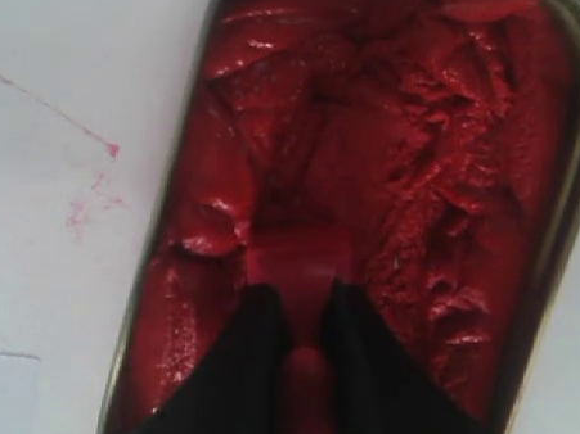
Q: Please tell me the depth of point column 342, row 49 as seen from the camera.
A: I'd estimate 10.9 cm.
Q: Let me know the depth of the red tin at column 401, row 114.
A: Close to 11.5 cm.
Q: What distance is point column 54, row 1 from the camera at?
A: I'd say 13.3 cm.
